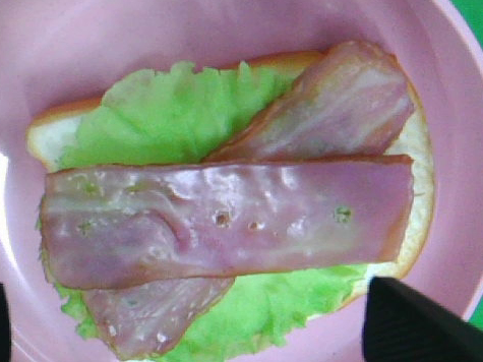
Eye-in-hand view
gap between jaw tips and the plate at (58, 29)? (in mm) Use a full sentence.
The distance from the fingertips to the plate at (58, 29) is 103 mm.
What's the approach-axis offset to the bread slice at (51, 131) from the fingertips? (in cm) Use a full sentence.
Projected onto the approach axis, the distance from the fingertips to the bread slice at (51, 131) comes to 5.9 cm.
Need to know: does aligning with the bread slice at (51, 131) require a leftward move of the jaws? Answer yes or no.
yes
